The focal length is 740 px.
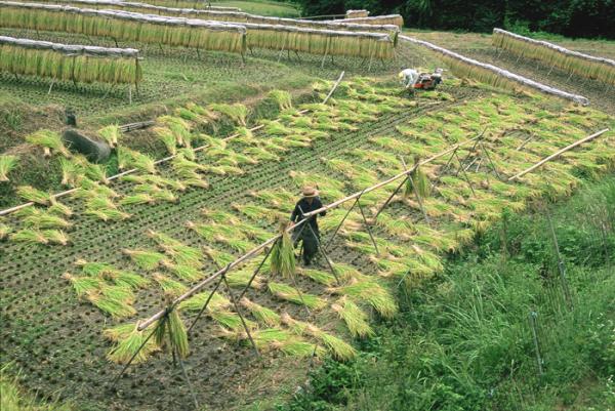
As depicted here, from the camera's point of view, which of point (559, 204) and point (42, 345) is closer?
point (42, 345)

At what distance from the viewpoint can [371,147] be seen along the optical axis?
41.1 ft

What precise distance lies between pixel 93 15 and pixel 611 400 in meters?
12.0

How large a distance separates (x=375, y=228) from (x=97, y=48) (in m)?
5.65

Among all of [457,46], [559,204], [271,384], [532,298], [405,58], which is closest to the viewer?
[271,384]

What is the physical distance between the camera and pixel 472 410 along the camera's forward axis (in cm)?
662

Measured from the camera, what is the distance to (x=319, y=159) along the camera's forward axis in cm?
1177

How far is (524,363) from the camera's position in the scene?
280 inches

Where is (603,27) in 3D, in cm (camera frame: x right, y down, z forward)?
(1112, -671, 2788)

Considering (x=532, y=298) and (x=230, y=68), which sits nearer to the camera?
(x=532, y=298)

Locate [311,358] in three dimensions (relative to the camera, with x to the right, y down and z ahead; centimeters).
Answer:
(3, 143, 693)

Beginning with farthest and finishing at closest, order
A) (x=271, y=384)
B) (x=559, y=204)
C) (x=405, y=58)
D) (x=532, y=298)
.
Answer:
(x=405, y=58), (x=559, y=204), (x=532, y=298), (x=271, y=384)

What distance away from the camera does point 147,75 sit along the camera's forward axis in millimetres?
13750

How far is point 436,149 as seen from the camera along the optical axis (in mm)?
12461

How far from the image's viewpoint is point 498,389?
6785mm

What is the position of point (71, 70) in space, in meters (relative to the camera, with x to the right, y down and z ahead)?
(-3.82, -2.19, 11.98)

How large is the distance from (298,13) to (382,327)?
2854 centimetres

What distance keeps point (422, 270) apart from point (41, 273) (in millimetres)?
4206

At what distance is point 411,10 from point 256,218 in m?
22.4

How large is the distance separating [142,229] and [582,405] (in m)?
5.26

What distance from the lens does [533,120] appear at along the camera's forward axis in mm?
14609

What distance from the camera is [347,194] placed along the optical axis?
10578mm

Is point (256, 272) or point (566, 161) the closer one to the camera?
point (256, 272)
